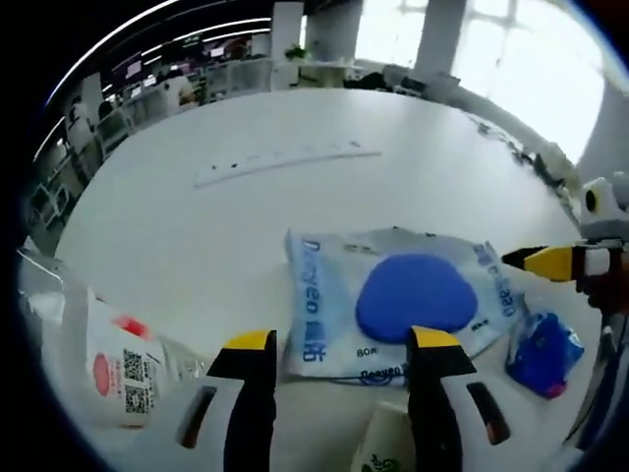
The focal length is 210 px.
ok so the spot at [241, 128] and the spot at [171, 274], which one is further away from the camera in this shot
the spot at [241, 128]

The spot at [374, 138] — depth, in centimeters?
36.0 cm

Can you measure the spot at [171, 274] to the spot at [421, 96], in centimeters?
235.6 cm

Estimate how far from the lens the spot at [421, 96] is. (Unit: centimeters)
161.5 cm

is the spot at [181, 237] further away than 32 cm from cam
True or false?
false

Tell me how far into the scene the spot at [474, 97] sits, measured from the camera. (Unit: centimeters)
150.2 cm

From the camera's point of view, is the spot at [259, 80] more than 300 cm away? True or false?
false

